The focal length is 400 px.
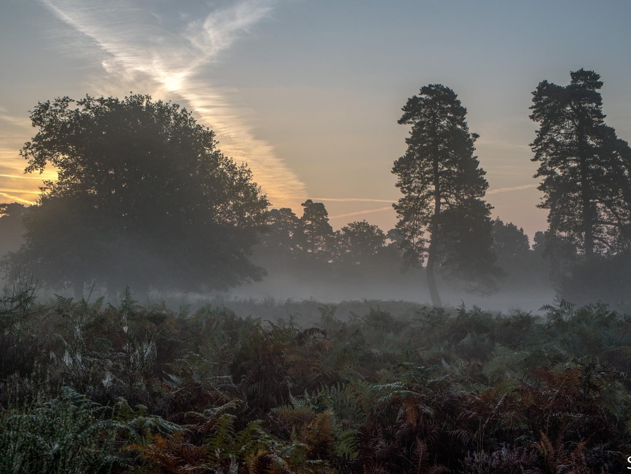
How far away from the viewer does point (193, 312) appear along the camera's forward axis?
74.7ft

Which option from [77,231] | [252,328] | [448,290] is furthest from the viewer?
[448,290]

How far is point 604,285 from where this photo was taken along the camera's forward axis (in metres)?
25.3

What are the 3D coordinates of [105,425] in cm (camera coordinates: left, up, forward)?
(136, -121, 257)

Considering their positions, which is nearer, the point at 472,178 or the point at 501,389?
the point at 501,389

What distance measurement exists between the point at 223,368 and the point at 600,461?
3.74m

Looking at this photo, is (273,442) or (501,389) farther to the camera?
(501,389)

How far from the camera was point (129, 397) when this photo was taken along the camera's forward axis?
3.58 metres

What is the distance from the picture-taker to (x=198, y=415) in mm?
3160

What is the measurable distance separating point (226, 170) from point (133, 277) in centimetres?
930

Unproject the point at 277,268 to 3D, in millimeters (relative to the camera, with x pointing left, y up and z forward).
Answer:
(5826, -4885, 61104)

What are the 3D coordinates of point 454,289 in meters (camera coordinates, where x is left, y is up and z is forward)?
(-22.58, -8.45, 64.64)

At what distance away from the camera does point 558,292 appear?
29.0 metres

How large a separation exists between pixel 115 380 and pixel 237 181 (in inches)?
967

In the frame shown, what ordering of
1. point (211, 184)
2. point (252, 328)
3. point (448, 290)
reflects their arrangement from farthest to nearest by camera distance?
point (448, 290), point (211, 184), point (252, 328)

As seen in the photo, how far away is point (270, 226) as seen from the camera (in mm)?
57982

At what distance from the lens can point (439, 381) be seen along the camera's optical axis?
4.11m

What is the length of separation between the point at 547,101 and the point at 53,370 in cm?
3376

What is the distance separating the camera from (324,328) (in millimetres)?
10655

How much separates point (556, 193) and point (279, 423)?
106ft

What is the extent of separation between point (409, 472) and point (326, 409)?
105 cm

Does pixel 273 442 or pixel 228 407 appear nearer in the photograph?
pixel 273 442

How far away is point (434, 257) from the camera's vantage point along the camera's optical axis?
32418 millimetres
